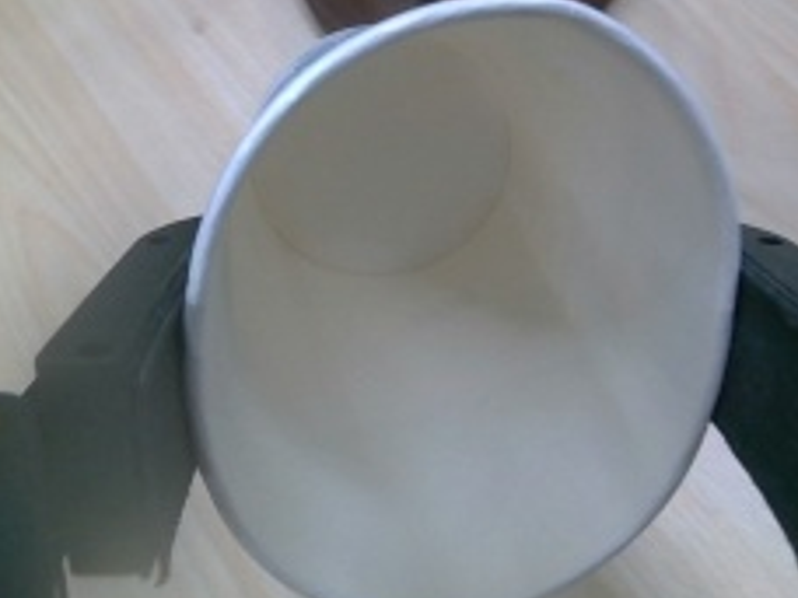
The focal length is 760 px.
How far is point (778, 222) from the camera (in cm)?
18.8
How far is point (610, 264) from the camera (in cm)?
10.8
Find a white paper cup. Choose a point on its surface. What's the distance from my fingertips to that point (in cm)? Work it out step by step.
Where the fingertips would meet: pixel (450, 263), depth: about 11.2 cm
White paper cup: pixel (460, 288), depth: about 14.8 cm
Forward = object depth - fingertip depth = 14.8 - 11.2 = 3.6 cm
Right of the fingertips: about 0.5 cm
Down from the fingertips: about 0.7 cm
Straight-line distance = sqrt(forward^2 + right^2 + down^2) = sqrt(3.6^2 + 0.5^2 + 0.7^2) = 3.7 cm
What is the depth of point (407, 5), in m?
0.225
